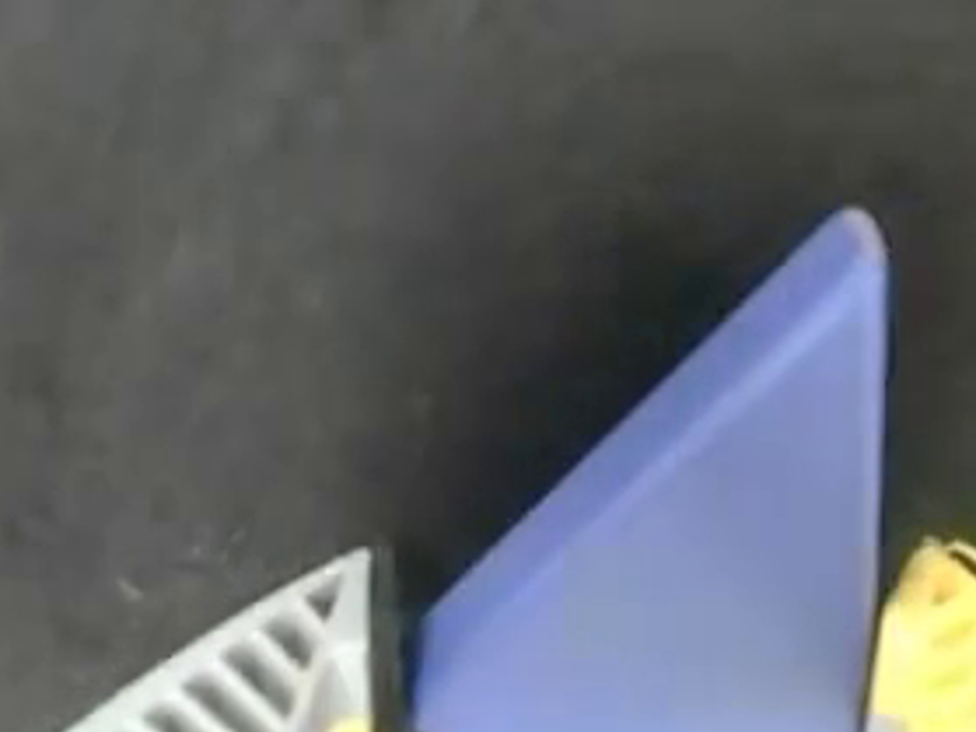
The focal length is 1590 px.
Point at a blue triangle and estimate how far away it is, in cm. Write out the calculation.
Position in the image: (711, 702)
Endpoints: (470, 571), (876, 583)
Size in pixels = √((876 − 470)² + (583 − 571)²) = 406 px
Physical size ≈ 2.9 cm
Distance from the camera = focal length × physical size ÷ size in pixels = 1590 × 2.9 ÷ 406 = 11.4 cm
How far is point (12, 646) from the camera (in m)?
0.119
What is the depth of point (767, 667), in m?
0.115
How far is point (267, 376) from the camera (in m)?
0.106
